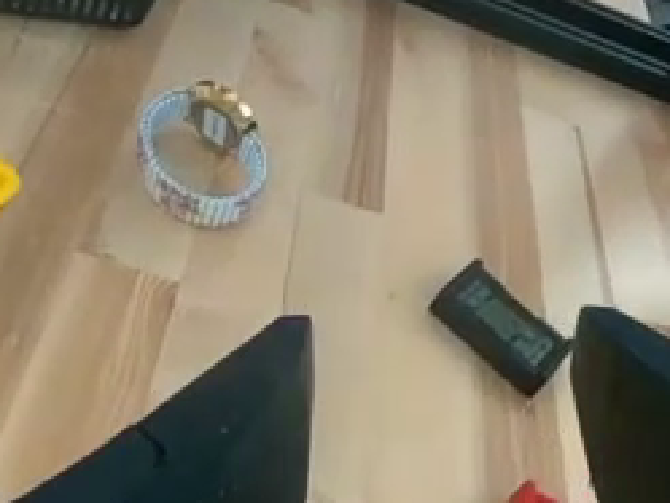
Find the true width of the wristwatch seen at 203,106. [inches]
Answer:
approx. 2.2 inches
